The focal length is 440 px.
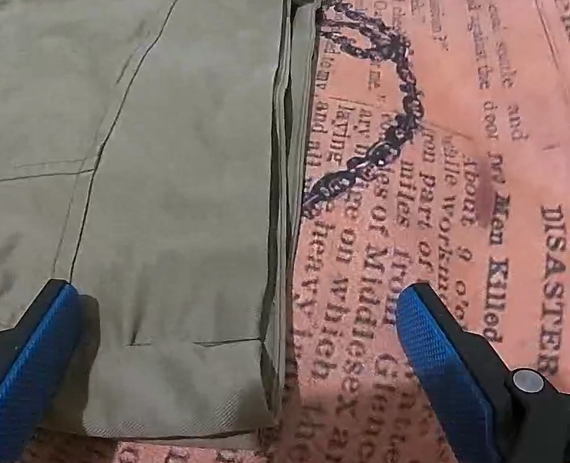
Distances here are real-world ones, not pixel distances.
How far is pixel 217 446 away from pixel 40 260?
3.09 inches

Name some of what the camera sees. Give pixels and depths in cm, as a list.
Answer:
- newsprint-patterned bedspread (502, 144): 16.9 cm
- pants (77, 101): 15.9 cm

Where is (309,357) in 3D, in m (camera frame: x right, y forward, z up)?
(0.007, 0.113, -0.033)

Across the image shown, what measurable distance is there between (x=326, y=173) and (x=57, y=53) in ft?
0.446

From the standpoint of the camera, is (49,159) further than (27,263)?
Yes

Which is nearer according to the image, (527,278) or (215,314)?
(215,314)

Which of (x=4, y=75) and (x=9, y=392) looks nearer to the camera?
(x=9, y=392)

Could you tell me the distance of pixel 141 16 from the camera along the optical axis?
0.598 ft

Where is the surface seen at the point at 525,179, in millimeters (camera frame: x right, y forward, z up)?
(95, 156, 18)

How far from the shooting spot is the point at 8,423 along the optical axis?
0.065 meters

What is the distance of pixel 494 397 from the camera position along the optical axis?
74mm

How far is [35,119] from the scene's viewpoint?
15.6 centimetres

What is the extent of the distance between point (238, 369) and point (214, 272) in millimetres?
29

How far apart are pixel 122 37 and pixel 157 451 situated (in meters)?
0.167

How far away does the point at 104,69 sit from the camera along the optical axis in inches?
6.54

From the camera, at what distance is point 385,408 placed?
109 millimetres

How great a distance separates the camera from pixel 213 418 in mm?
97

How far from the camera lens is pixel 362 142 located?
157mm
